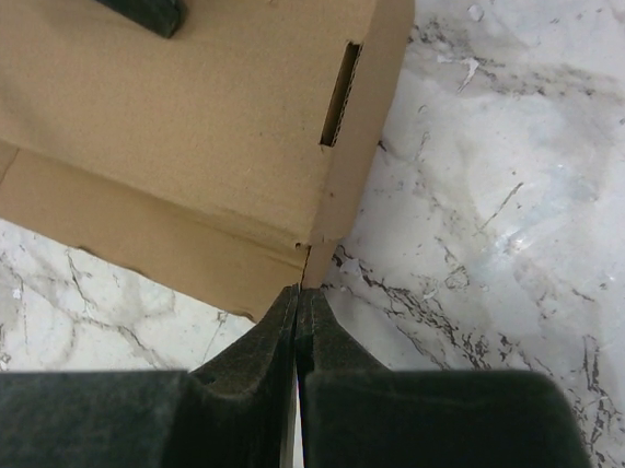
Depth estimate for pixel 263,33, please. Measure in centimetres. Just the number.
12.7
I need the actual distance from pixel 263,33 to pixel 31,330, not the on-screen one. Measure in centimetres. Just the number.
21.7
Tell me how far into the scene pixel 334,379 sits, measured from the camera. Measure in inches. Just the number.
1.3
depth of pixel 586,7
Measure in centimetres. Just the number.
14.9
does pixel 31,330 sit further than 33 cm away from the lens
Nope.
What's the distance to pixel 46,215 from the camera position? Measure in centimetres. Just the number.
20.0
